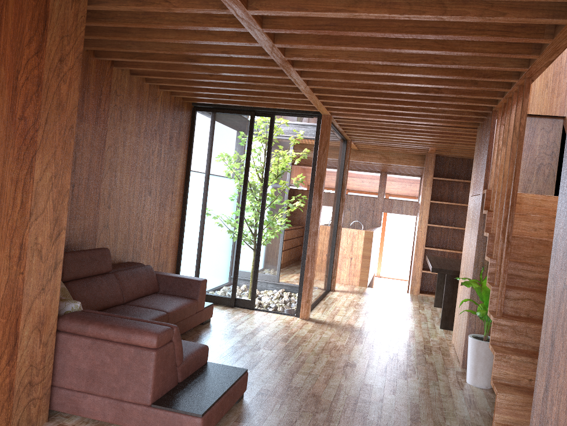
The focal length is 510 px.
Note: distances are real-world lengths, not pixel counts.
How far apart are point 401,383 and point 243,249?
262 centimetres

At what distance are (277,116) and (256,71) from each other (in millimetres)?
3861

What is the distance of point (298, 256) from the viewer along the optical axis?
11.0m

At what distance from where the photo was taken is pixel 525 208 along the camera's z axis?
166 inches

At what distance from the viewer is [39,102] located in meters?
2.46

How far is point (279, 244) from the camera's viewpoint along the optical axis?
315 inches

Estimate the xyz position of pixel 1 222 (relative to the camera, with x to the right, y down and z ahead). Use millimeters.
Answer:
(-1260, 41, 2314)

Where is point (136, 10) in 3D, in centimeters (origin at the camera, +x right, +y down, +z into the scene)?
(-82, -114, 290)

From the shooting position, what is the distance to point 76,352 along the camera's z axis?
2792 millimetres

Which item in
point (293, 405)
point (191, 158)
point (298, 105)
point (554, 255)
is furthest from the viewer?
point (191, 158)

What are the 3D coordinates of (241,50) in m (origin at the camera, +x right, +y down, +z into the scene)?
(-0.29, -1.13, 3.60)

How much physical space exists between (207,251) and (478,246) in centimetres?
304

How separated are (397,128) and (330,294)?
8.83ft

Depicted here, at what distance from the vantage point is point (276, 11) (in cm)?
268

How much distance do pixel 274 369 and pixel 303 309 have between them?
1.79 m

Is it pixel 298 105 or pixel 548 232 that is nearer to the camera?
pixel 548 232

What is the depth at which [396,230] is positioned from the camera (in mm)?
12971

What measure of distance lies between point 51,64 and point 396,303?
5.90 m

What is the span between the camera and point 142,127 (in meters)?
5.03

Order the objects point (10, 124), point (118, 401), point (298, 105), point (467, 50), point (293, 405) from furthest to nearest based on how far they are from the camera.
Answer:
point (298, 105), point (293, 405), point (467, 50), point (118, 401), point (10, 124)

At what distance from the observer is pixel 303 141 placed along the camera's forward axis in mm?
8800

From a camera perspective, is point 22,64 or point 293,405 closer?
point 22,64

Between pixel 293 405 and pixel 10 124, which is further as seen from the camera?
pixel 293 405
